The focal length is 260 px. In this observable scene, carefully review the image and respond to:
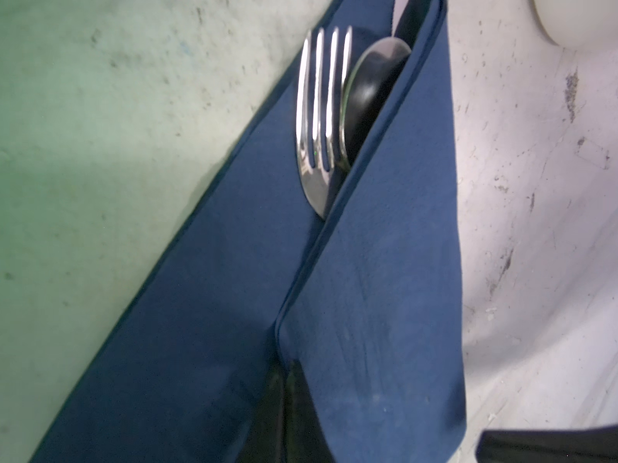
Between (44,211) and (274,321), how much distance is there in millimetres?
74

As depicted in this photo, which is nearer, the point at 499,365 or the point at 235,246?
the point at 235,246

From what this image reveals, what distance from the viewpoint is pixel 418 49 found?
10.6cm

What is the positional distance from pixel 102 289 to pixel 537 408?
0.28 m

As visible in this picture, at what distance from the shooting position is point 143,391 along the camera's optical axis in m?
0.08

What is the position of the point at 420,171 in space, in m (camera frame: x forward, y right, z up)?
(0.114, 0.046, 0.024)

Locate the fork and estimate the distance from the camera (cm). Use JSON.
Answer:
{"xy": [320, 100], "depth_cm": 9.3}

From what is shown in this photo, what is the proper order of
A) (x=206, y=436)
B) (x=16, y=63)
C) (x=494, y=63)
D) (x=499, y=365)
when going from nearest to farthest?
(x=16, y=63)
(x=206, y=436)
(x=494, y=63)
(x=499, y=365)

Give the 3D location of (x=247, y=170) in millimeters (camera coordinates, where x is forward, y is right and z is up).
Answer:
(85, -21, 19)

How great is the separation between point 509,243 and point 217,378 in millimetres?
171

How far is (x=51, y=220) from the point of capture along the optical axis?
0.06 meters

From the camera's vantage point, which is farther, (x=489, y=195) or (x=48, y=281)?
(x=489, y=195)

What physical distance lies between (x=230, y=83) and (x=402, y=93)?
6.5cm

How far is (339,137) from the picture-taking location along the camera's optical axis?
97mm

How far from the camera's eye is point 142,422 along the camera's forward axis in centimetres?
7.7

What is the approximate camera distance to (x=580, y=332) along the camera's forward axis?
0.23 metres

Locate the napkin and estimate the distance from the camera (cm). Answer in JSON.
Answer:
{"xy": [376, 281], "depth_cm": 11.2}

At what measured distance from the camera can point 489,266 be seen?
0.16 meters

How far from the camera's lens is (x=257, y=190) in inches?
3.44
